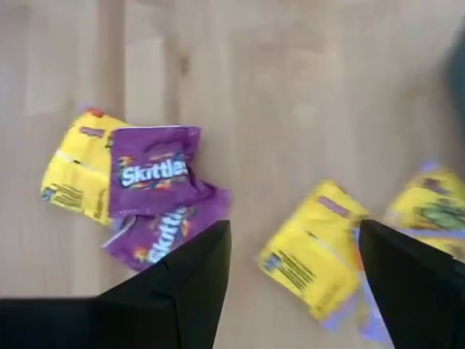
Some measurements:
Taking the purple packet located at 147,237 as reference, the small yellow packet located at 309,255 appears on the right side in the photo.
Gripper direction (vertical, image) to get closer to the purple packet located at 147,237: down.
